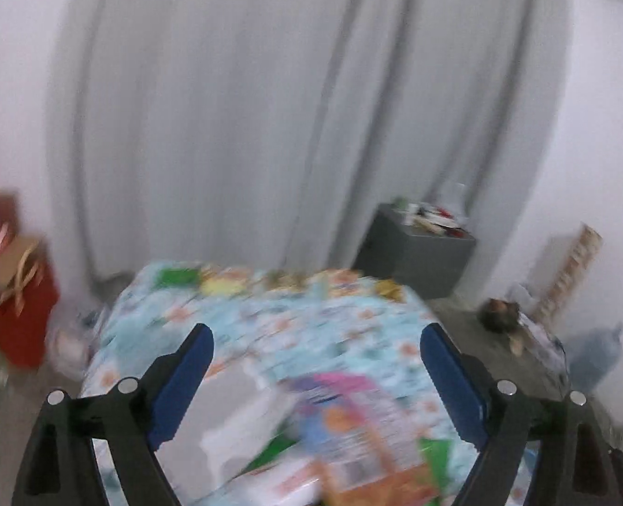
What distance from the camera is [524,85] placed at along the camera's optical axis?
1080 mm

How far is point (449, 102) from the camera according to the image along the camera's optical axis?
118.8 cm

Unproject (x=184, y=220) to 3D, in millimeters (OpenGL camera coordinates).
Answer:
(-511, 130, -1067)

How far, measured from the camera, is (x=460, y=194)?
1.50m

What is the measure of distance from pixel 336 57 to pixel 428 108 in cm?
53.6

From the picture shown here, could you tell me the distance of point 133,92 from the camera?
2.446 feet

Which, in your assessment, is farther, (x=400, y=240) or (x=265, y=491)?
(x=400, y=240)

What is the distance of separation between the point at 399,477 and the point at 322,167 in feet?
3.64

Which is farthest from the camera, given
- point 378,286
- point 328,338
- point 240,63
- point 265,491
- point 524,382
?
point 524,382

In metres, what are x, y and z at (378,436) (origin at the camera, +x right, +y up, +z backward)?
(0.069, -0.189, -0.243)

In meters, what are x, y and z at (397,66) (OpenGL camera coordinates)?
(0.349, 0.763, -0.950)

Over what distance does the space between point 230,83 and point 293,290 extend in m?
0.79

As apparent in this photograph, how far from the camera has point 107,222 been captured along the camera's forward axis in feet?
3.10

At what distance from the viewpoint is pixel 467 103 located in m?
1.22

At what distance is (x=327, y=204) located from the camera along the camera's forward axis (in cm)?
121.1

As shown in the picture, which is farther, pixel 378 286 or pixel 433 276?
pixel 433 276

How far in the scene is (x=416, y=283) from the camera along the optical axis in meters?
1.37

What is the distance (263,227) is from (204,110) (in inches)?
21.36

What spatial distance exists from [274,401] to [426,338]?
275 millimetres

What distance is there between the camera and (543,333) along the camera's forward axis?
1.23 meters

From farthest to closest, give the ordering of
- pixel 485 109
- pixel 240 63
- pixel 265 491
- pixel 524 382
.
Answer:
pixel 485 109, pixel 524 382, pixel 240 63, pixel 265 491

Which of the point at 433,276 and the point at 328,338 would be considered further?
the point at 433,276

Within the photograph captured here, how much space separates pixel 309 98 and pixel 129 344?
99.3 cm
